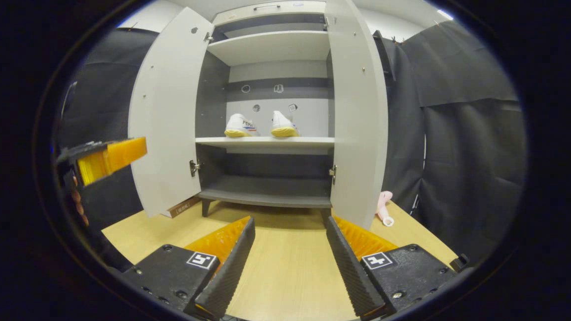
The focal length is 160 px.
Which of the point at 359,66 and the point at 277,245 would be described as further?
the point at 277,245

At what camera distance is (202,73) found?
0.47 meters

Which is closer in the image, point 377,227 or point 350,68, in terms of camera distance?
point 350,68

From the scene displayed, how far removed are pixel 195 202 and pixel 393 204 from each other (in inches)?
37.80

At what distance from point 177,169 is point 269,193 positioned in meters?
0.31

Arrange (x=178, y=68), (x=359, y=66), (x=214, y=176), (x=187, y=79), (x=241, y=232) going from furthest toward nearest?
(x=214, y=176) > (x=187, y=79) > (x=178, y=68) > (x=359, y=66) > (x=241, y=232)

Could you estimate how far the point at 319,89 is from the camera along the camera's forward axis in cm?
66.2

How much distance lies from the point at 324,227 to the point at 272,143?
360mm

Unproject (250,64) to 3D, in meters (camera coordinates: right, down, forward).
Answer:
(-0.186, -0.569, 0.675)

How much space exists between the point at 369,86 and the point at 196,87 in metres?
0.55

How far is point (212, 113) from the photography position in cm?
60.1

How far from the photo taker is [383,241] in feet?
0.27

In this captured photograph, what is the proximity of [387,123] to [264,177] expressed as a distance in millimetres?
584

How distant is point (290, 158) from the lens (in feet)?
2.33

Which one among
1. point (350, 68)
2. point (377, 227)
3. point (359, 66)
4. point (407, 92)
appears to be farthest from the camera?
point (407, 92)

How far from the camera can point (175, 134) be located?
390mm

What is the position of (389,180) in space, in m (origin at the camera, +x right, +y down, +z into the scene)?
(0.721, 0.161, 0.937)

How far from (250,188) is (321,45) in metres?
0.71

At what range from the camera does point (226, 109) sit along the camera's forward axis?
73.8cm

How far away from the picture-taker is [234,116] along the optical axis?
45.4 cm

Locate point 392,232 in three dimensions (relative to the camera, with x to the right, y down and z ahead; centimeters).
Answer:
(38.2, 29.7, 42.1)

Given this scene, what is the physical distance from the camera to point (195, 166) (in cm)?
48.7
